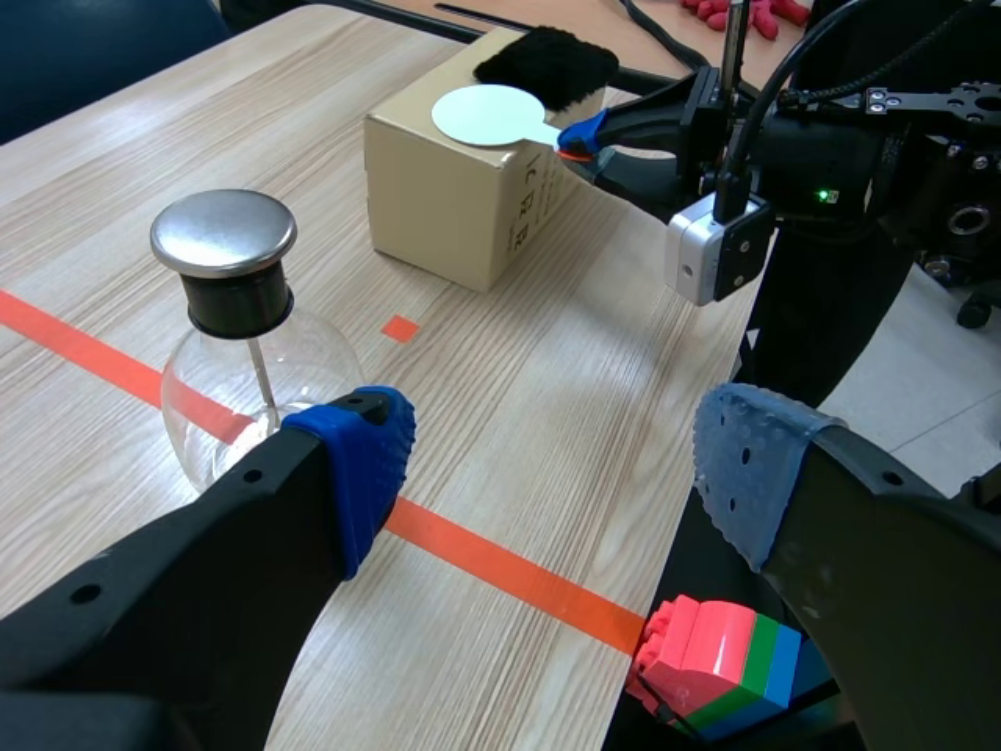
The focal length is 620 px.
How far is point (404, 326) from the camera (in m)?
0.408
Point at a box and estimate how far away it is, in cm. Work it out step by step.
Pixel: (457, 210)
Edges: (410, 84), (521, 253)
Size in pixels = √((521 − 410)² + (253 − 84)²) = 202 px
Actual size ≈ 13.4 cm
Depth = focal length × actual size / size in pixels = 620 × 13.4 / 202 = 41.1 cm
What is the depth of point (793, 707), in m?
0.229
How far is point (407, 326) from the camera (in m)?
0.408
